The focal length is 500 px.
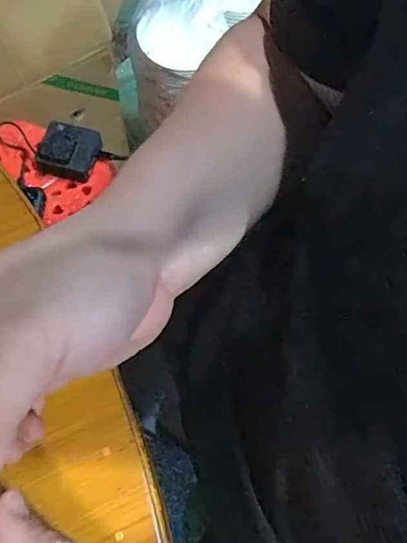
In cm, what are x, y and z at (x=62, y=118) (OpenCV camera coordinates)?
(-25.8, -28.1, 89.5)

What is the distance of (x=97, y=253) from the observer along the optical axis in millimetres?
193

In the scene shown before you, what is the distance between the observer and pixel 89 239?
0.197 m

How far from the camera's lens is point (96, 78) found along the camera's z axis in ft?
2.980

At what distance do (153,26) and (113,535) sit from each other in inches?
29.97

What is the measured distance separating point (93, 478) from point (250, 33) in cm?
31.4

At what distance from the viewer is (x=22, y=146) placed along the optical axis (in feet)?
2.334

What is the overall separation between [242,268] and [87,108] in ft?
2.210

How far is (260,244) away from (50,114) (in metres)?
0.660

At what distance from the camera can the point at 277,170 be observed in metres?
0.317

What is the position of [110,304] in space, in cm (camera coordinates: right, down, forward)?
(-3.5, 1.3, 19.0)

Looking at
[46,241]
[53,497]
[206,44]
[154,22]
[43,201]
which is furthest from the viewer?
[206,44]

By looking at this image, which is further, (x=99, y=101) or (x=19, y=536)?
(x=99, y=101)

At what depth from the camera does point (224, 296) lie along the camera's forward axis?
34.0cm

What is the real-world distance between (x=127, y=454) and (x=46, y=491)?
5.3cm

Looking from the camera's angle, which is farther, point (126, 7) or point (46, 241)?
point (126, 7)

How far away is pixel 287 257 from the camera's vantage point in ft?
1.081

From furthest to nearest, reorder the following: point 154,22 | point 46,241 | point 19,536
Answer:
point 154,22
point 46,241
point 19,536

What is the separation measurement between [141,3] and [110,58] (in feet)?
0.343

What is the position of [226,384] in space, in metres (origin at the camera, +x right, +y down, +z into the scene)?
(0.015, 0.073, 0.330)

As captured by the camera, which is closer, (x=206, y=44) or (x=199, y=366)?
(x=199, y=366)

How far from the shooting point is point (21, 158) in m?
0.718

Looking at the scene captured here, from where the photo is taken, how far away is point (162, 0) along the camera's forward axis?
0.833 m
